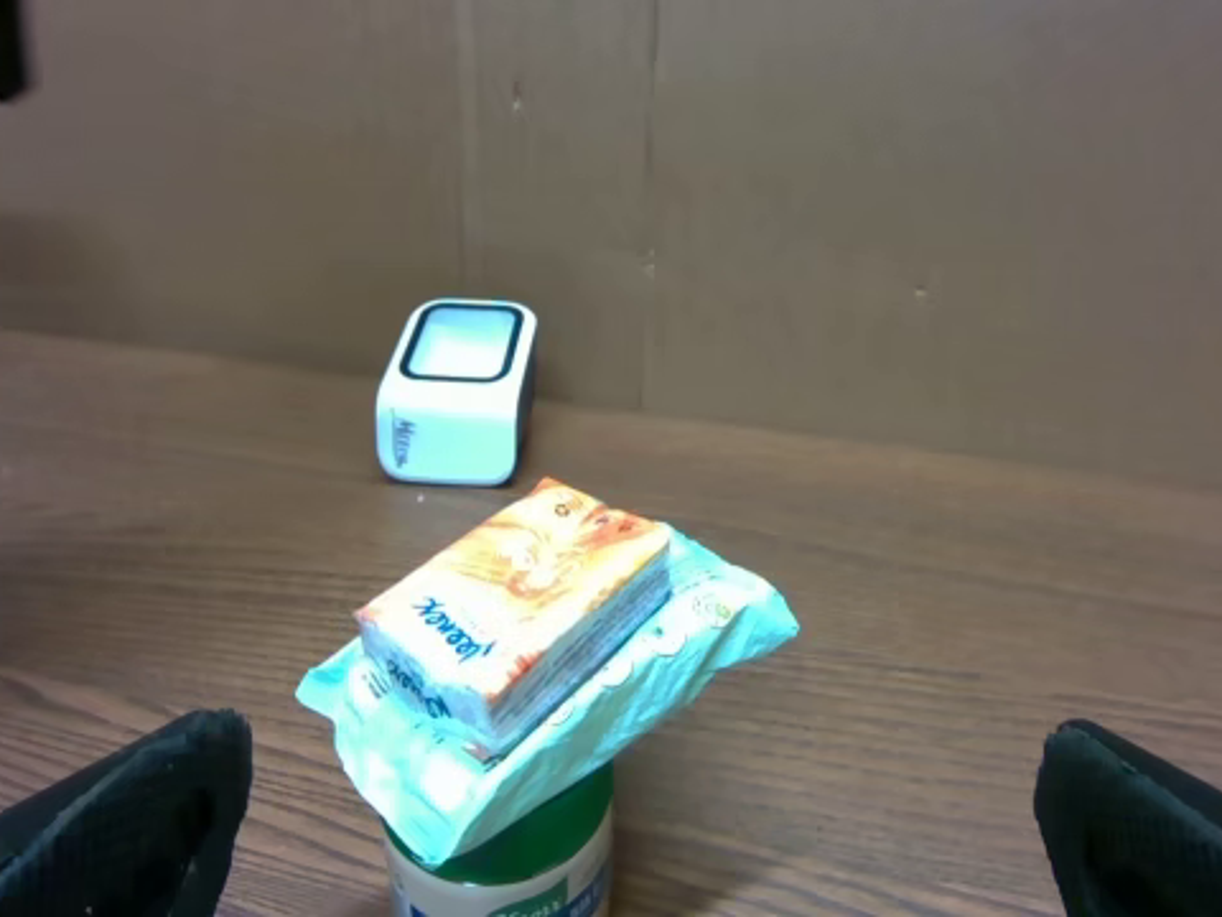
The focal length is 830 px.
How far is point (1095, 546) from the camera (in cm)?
49.6
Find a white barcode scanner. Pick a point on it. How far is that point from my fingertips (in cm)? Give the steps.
Where the fingertips would meet: at (644, 758), depth ≈ 9.5 cm
White barcode scanner: at (459, 380), depth ≈ 52.7 cm
Ahead = object depth - fingertip depth = 52.7 - 9.5 = 43.2 cm
Right of the fingertips ≈ -11.9 cm
Down from the fingertips ≈ -8.2 cm
Distance = sqrt(ahead^2 + right^2 + down^2) = sqrt(43.2^2 + (-11.9)^2 + (-8.2)^2) = 45.6 cm
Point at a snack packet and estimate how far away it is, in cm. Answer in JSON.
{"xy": [446, 790], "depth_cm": 19.4}
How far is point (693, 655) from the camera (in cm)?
22.8
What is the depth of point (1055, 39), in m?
0.49
